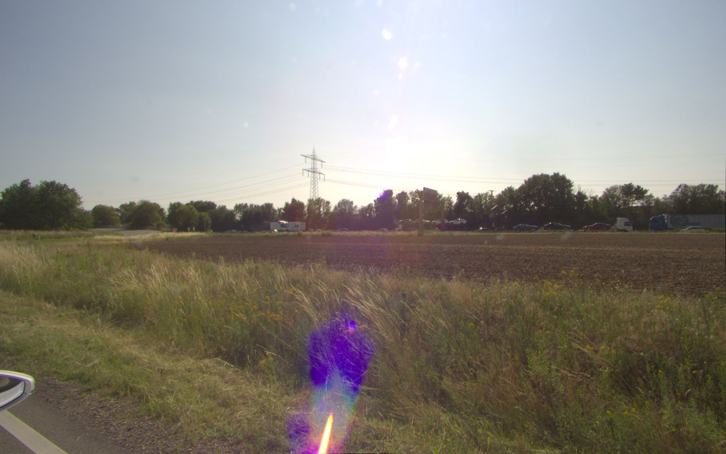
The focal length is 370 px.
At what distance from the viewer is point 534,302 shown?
5528 millimetres

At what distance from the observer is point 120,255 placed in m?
12.4

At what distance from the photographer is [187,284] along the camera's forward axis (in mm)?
7954

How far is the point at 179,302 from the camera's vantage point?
6955mm

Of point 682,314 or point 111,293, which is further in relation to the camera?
point 111,293

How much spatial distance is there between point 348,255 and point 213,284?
8851 millimetres

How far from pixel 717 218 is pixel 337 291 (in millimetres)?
98251

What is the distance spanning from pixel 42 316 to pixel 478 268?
33.9 ft

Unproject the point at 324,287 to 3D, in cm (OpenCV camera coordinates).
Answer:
(-78, 103, 745)

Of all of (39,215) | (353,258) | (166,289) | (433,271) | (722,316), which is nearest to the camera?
(722,316)

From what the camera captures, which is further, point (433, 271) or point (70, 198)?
point (70, 198)

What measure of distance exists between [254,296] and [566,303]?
533 centimetres

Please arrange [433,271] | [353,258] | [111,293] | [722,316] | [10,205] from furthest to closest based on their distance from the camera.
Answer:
[10,205] > [353,258] > [433,271] > [111,293] > [722,316]

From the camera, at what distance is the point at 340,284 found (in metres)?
7.26

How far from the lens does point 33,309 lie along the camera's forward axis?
25.7 ft

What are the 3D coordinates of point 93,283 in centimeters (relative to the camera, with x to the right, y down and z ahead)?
(-684, 122, 942)

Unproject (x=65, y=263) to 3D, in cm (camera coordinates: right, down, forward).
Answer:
(-968, 92, 1207)

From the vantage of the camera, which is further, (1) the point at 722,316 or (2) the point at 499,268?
(2) the point at 499,268

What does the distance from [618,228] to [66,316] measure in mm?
78548

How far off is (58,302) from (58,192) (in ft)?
278

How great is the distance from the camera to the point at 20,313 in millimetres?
7463

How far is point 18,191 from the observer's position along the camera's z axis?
72561 millimetres

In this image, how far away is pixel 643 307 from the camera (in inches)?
190
